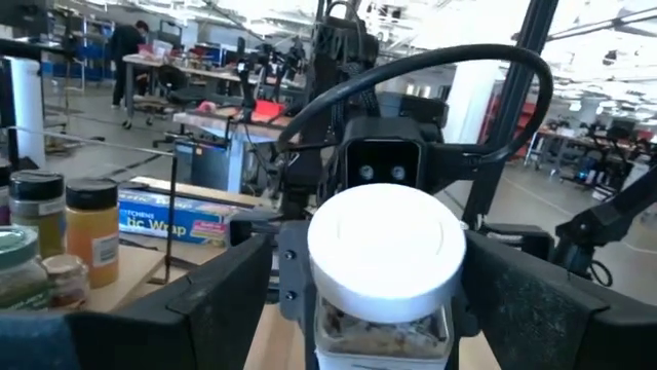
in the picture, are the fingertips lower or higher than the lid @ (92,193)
lower

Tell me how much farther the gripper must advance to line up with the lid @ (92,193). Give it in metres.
0.207

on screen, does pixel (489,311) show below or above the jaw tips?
below

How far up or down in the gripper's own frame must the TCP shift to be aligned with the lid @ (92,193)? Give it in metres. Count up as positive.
-0.061

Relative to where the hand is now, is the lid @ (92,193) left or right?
left

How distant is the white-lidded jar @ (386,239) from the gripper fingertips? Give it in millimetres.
20

